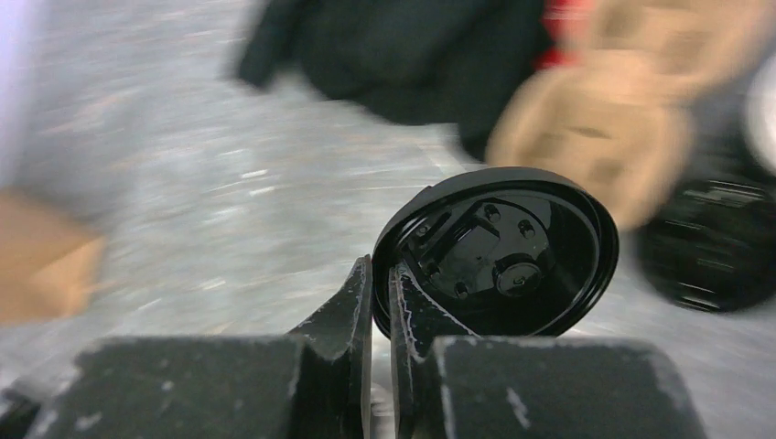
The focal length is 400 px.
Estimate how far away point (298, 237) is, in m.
0.44
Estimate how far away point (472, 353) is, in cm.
3.3
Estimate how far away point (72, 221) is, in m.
0.58
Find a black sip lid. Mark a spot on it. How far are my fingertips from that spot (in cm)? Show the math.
Where the fingertips would meet: at (381, 265), depth ≈ 15.0 cm
Black sip lid: at (502, 240), depth ≈ 15.0 cm
Forward = object depth − fingertip depth = 15.0 − 15.0 = 0.0 cm
Right of the fingertips ≈ 4.6 cm
Down from the fingertips ≈ -0.9 cm
Total distance = √(forward² + right² + down²) = √(0.0² + 4.6² + (-0.9)²) = 4.7 cm
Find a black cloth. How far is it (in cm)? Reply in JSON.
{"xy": [421, 58], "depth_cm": 32.6}
